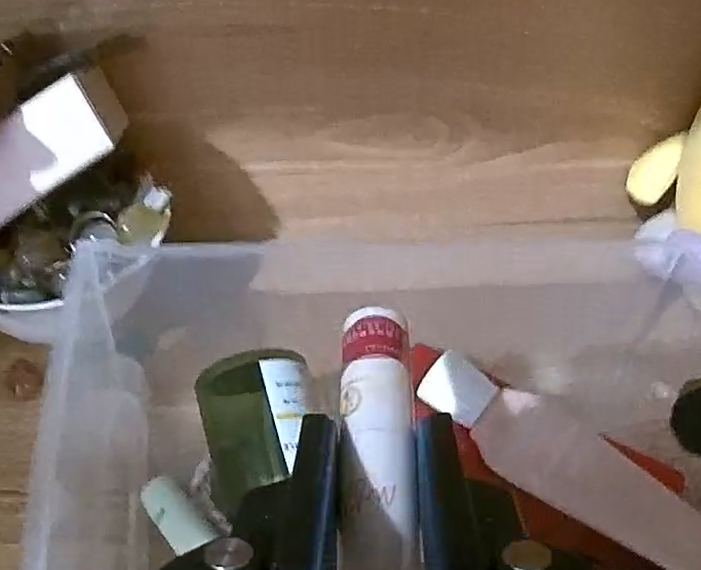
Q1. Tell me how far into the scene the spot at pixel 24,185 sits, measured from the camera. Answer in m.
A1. 0.216 m

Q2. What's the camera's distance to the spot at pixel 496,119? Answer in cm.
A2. 33.1 cm

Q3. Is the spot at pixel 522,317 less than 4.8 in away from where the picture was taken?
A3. No

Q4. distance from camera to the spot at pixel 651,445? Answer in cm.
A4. 25.9 cm

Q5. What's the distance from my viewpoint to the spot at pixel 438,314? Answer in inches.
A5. 10.0 in

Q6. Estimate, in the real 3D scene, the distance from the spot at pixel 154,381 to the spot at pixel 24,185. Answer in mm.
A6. 95 mm

